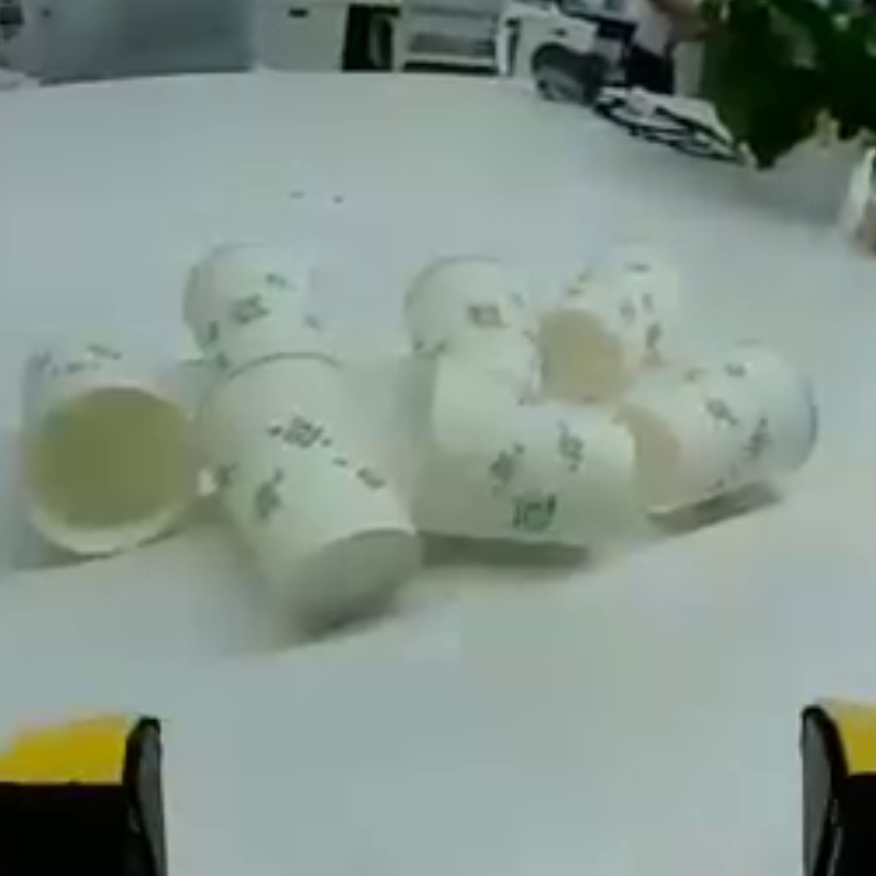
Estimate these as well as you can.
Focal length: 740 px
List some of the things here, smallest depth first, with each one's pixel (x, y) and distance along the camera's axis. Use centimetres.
white paper cup: [326, 528], 23.2 cm
white paper cup: [109, 462], 25.4 cm
white paper cup: [493, 465], 26.8 cm
white paper cup: [738, 420], 31.9 cm
white paper cup: [246, 305], 32.7 cm
white paper cup: [476, 312], 35.0 cm
white paper cup: [615, 322], 39.1 cm

